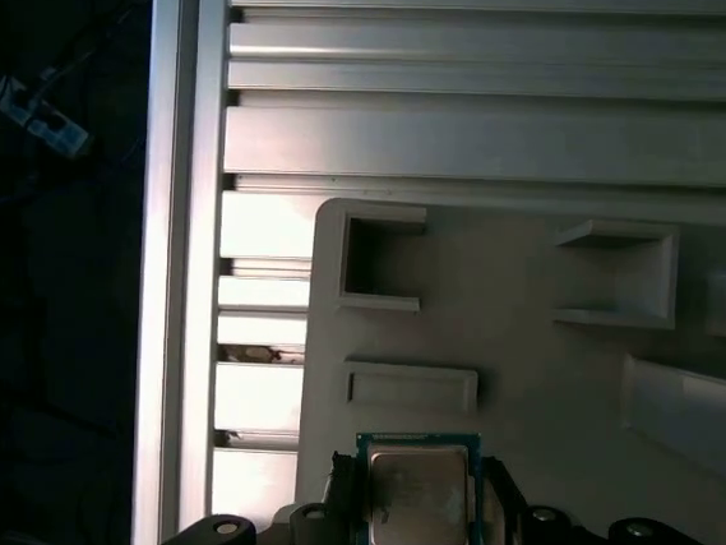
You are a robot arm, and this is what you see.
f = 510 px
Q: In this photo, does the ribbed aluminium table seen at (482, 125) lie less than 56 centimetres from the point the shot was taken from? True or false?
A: true
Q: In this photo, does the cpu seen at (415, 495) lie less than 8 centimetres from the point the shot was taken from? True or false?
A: false
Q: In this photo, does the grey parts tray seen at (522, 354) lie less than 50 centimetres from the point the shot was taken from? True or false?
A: true
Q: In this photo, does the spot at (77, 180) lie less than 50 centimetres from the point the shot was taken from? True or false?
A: false
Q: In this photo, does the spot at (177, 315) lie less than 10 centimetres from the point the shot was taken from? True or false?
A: false
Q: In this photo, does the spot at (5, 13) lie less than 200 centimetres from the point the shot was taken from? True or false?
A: true
